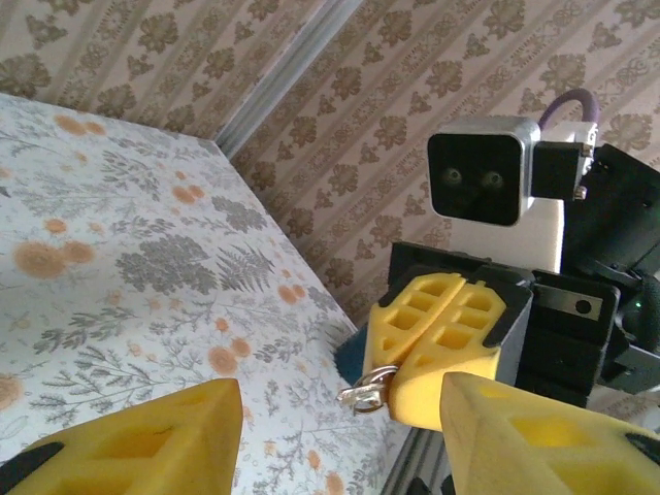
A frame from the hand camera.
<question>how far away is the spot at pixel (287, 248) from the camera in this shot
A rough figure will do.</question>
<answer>0.81 m.</answer>
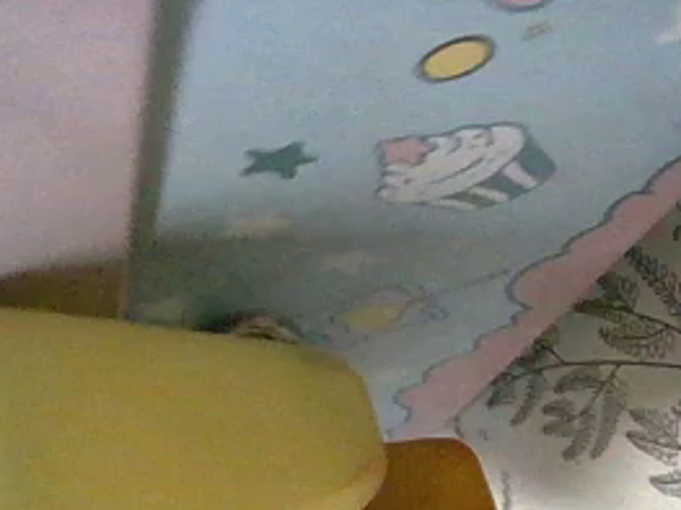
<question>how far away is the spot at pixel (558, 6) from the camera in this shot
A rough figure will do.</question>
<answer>0.08 m.</answer>
